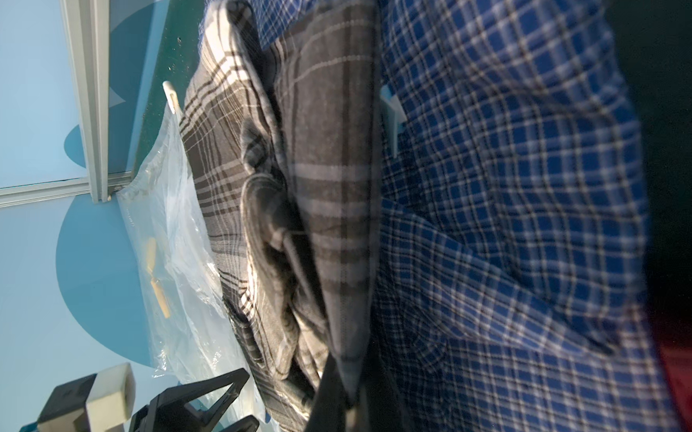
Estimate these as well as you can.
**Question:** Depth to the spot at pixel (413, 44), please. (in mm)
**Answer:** Roughly 84mm.

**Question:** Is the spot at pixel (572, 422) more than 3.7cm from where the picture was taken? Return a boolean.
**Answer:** true

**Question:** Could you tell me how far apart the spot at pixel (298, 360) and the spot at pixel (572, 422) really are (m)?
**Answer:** It's about 0.10m.

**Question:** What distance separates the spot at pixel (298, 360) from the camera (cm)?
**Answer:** The depth is 12cm.

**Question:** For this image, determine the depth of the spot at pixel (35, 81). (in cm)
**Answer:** Close to 35cm.

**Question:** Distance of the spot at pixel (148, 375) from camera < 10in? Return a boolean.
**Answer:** false

